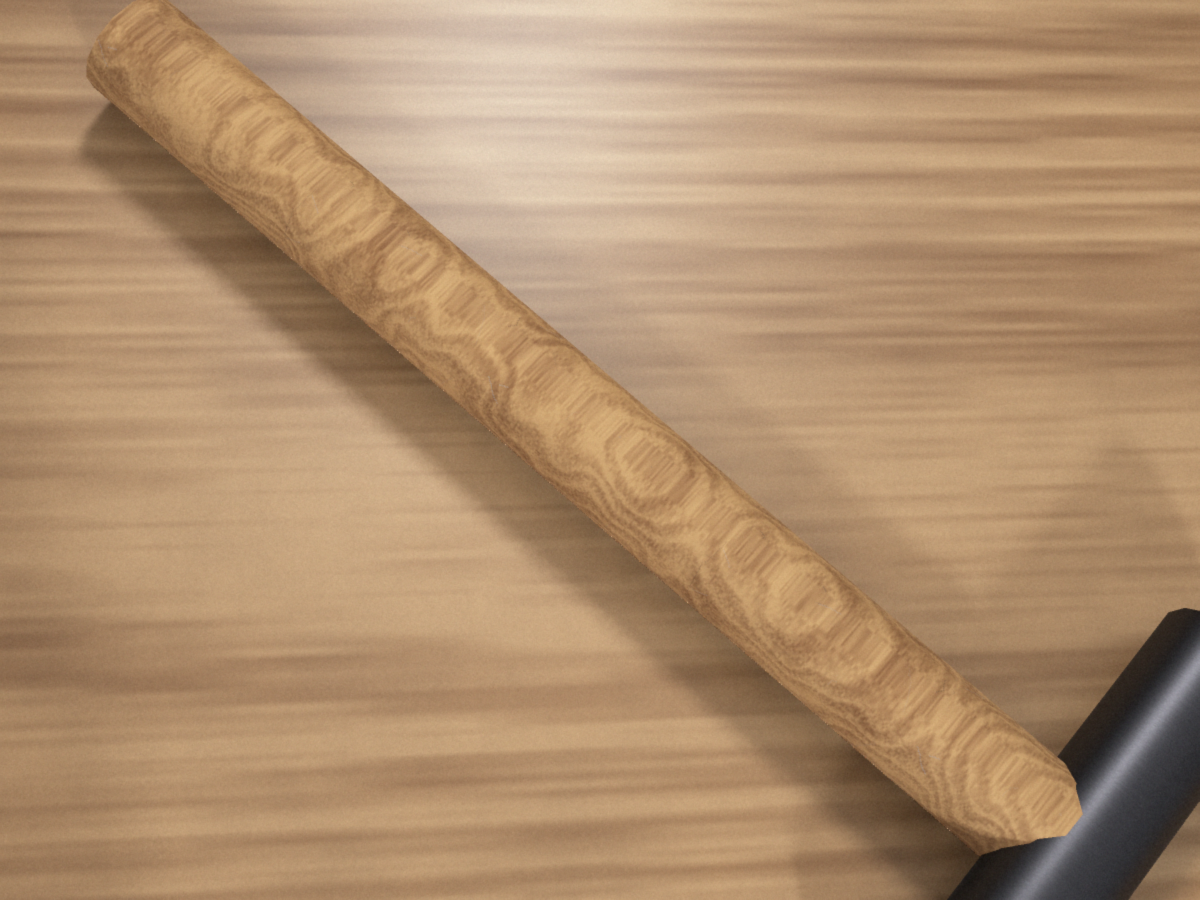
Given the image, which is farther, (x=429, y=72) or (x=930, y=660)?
(x=429, y=72)

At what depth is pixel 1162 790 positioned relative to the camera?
13.97 inches

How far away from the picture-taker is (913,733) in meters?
0.355

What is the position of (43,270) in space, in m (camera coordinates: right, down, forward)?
(-0.119, -0.038, 0.394)

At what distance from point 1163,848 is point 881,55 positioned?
19.6 centimetres

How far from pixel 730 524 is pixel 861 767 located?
5.8 cm

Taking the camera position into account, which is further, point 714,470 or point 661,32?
point 661,32

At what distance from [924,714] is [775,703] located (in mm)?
35

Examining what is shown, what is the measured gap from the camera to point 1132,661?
377 millimetres

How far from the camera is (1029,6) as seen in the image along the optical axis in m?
0.454

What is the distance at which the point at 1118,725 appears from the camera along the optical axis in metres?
0.362

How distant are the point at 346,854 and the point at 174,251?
13.6cm

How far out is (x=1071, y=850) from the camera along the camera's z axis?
348mm

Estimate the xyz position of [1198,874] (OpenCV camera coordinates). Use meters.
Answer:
(0.122, 0.087, 0.376)

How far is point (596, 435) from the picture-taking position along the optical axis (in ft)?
1.208

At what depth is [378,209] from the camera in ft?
1.250

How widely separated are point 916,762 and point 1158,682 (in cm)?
5.2

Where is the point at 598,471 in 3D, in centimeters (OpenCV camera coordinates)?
(0.0, 0.4, 36.8)

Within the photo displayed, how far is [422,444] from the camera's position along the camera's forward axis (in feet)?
1.279

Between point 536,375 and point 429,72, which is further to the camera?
point 429,72

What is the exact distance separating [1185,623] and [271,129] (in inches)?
8.40
